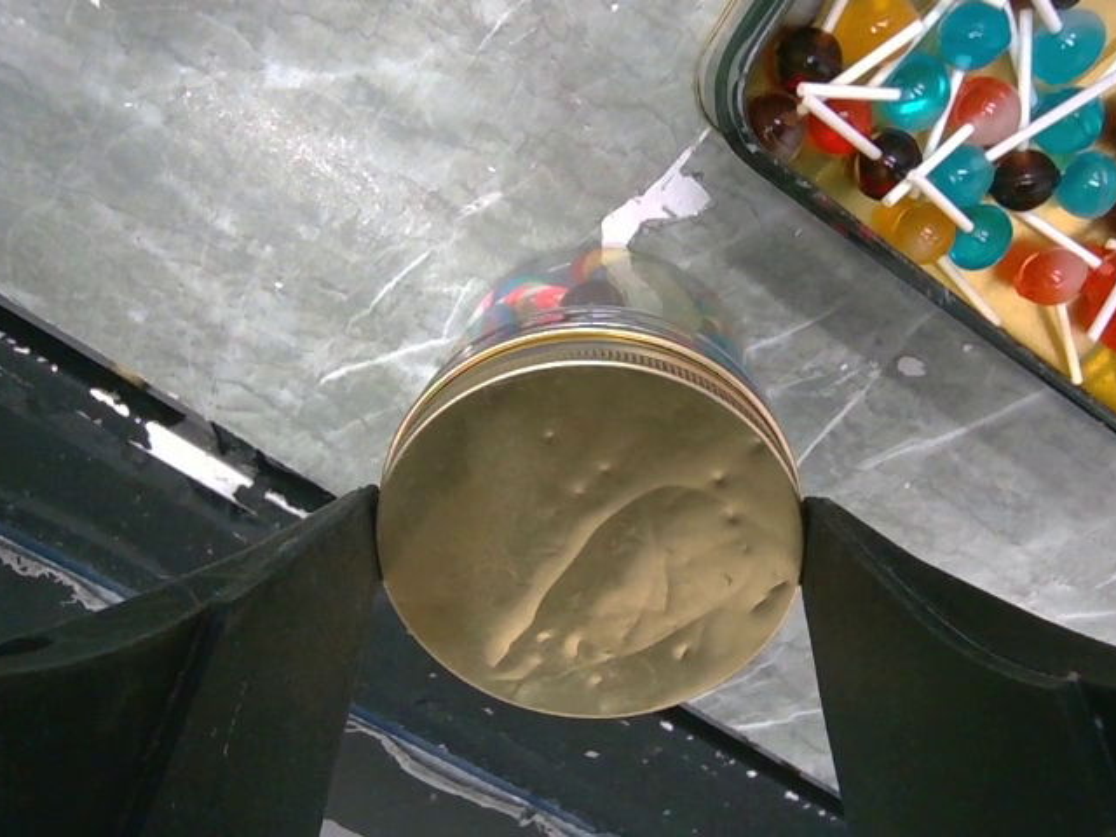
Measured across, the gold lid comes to 7.8 centimeters.
